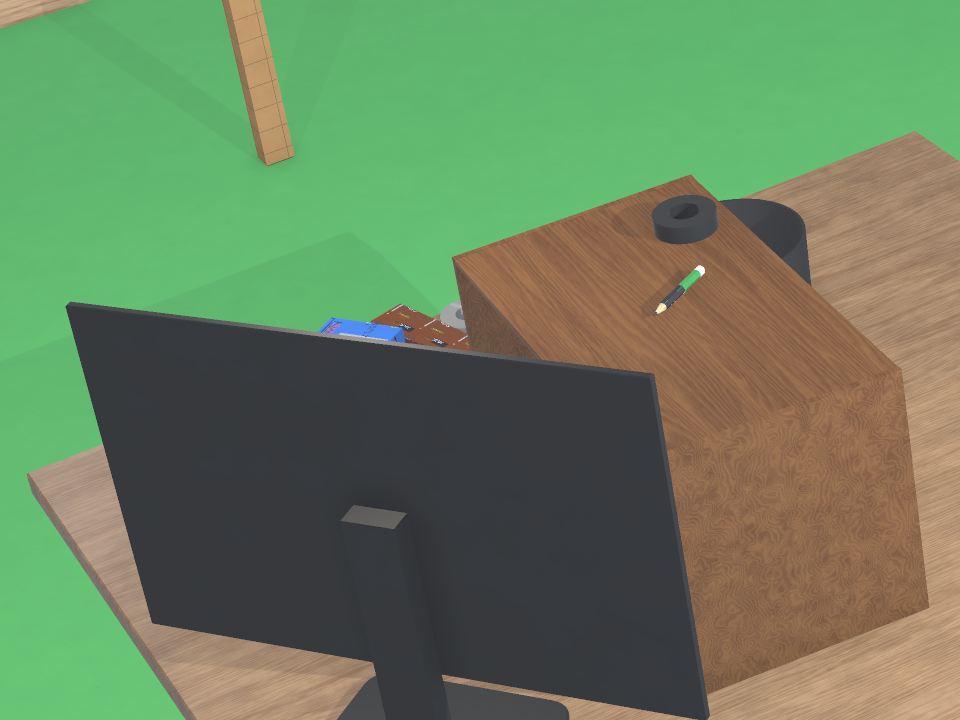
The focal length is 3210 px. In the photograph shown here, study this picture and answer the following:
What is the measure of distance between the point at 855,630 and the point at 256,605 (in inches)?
22.42

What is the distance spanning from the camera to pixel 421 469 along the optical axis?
282.9 centimetres

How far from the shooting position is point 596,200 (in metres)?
5.530

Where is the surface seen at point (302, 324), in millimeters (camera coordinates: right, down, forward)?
(-295, -59, 5339)

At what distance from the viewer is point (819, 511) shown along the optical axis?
2.979 meters

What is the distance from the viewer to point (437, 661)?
2.949 meters

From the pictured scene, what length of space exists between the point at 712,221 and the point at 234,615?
620 millimetres

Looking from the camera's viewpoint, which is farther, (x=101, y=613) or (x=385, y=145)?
(x=385, y=145)

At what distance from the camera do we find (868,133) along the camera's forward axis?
18.277 feet

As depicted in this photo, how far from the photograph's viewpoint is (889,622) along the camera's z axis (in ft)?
10.079

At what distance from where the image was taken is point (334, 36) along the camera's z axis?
6.259 m

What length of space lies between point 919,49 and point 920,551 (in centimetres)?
288.0

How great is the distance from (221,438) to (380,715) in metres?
0.335

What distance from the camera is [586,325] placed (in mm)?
3099

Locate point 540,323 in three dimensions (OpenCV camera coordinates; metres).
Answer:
(0.059, -0.035, 3.117)

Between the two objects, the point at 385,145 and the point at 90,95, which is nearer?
the point at 385,145

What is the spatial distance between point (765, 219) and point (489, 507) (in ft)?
2.983

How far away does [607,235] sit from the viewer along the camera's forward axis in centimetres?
324.0

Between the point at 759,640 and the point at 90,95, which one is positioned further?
the point at 90,95

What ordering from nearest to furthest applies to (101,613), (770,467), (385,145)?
(770,467) → (101,613) → (385,145)

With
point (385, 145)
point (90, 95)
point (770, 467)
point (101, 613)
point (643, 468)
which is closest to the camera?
point (643, 468)

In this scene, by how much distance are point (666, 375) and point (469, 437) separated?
0.290 meters

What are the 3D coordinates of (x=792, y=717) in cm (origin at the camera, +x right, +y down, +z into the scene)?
(28.9, 33.1, 297.7)
